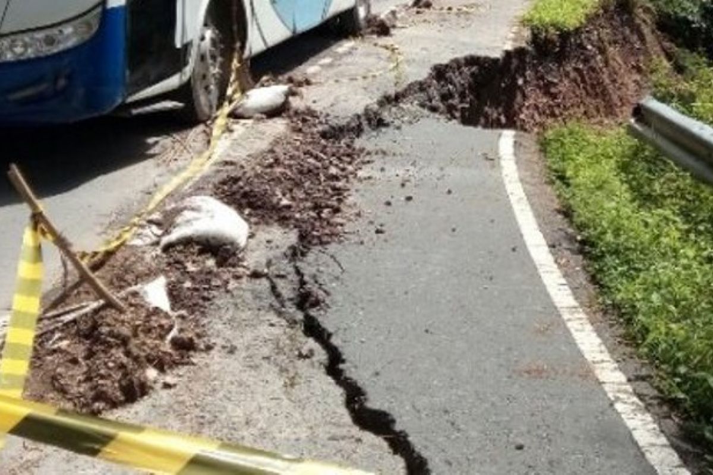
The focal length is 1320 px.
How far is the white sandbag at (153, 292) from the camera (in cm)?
594.1
